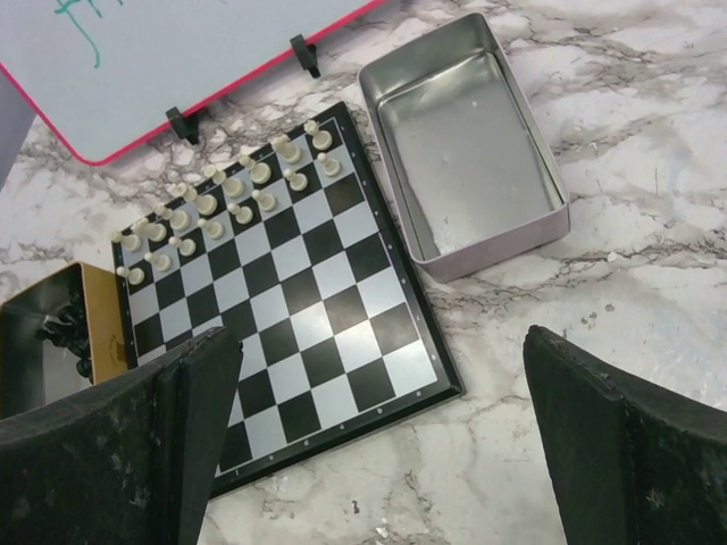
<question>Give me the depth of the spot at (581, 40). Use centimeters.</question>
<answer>39.7 cm</answer>
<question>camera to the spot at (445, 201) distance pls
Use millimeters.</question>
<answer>401 mm</answer>
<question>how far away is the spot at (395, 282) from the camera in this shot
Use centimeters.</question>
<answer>38.2 cm</answer>
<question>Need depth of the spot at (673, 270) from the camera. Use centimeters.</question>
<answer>31.9 cm</answer>
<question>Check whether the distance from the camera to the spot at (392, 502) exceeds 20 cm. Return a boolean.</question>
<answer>True</answer>
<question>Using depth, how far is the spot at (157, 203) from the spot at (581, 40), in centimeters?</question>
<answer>44.1 cm</answer>
